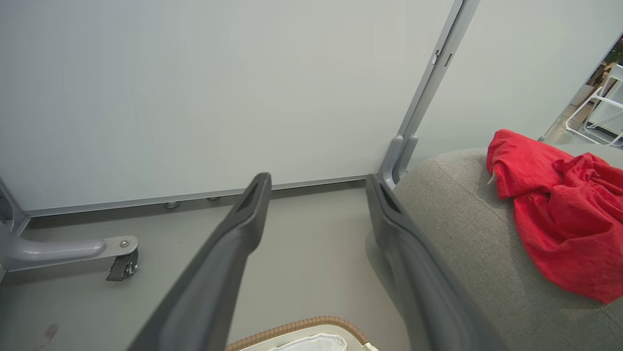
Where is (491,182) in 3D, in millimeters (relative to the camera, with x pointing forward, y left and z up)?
(388, -299, -26)

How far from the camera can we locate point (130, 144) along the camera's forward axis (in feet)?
1.526

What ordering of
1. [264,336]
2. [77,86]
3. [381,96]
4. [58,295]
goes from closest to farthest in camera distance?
1. [264,336]
2. [77,86]
3. [58,295]
4. [381,96]

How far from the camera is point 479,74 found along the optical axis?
0.740 metres

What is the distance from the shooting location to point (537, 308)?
29.9 centimetres

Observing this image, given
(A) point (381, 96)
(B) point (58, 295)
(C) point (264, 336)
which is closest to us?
(C) point (264, 336)

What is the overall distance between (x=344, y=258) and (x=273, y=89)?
1.519ft

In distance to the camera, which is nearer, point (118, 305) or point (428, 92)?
point (118, 305)

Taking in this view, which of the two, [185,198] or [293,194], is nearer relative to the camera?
[185,198]

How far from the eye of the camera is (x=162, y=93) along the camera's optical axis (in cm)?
43.5

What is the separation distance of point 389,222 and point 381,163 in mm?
776

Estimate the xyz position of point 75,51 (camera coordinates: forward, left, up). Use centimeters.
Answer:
(34.7, 37.4, 18.2)

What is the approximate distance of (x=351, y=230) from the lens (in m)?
0.713

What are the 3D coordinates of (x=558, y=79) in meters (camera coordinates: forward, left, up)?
(0.939, -1.031, 0.367)

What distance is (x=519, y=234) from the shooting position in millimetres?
337

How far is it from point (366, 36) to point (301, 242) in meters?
0.534

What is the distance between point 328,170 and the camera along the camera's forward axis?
0.741 m

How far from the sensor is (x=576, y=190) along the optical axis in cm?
28.9

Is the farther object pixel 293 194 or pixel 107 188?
pixel 293 194

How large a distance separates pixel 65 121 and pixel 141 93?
14.1 centimetres

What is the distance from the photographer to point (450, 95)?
29.39 inches

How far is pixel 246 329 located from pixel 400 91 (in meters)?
0.683

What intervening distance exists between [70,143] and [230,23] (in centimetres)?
37.4
